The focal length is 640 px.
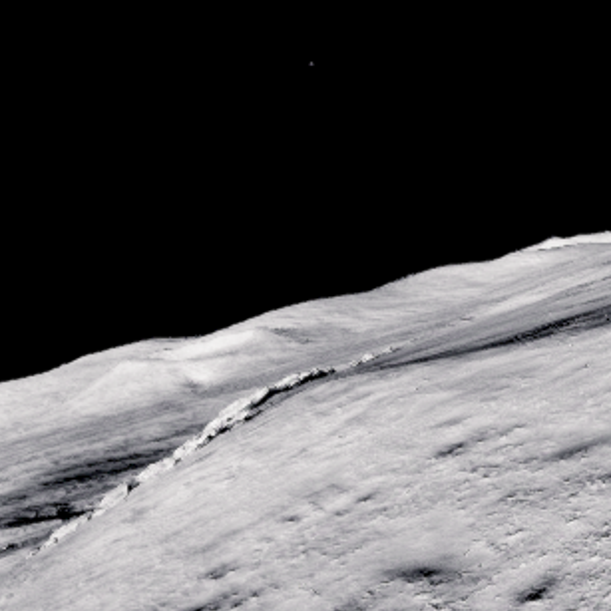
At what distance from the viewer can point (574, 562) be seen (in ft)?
16.0

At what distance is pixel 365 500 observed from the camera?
862 centimetres

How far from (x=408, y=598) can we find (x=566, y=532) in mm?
1619

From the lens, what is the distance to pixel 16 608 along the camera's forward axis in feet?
42.3

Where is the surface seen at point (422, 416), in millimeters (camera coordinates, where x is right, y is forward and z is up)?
(2049, 10770, -1969)

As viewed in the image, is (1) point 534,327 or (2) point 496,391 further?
(1) point 534,327

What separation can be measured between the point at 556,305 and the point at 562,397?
53.7 ft

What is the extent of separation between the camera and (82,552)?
1444 centimetres

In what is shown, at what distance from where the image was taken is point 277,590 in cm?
717

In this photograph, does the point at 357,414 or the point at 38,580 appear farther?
the point at 38,580

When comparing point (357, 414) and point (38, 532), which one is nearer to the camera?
point (357, 414)

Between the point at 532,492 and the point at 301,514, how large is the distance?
12.9ft

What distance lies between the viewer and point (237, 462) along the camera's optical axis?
14.5m

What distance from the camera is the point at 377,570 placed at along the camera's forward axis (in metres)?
6.40

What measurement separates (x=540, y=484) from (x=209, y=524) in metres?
6.54

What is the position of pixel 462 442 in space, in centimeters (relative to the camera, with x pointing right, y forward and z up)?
(229, 887, -202)

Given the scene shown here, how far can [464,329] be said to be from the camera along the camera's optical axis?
27.9 metres

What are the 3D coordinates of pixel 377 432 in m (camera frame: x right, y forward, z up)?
(1.31, 11.31, -2.35)

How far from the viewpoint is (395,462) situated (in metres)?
9.40

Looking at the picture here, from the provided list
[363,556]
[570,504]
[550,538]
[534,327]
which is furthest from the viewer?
[534,327]

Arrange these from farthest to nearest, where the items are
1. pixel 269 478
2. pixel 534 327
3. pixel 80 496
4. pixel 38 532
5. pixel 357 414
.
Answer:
pixel 80 496
pixel 38 532
pixel 534 327
pixel 357 414
pixel 269 478

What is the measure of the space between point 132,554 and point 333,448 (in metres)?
4.24

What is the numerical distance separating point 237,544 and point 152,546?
10.1 feet
